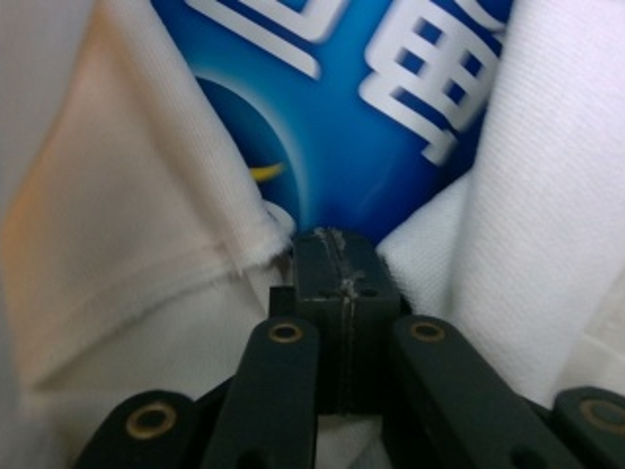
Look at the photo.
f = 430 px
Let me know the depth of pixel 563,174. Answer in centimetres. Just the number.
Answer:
8.3
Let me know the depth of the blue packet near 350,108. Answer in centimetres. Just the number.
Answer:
13.1
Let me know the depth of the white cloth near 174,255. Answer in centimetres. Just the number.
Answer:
12.0
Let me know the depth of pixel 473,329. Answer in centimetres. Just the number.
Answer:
8.6
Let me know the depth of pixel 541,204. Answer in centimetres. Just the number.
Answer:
8.3
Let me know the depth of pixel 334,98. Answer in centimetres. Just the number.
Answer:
13.0
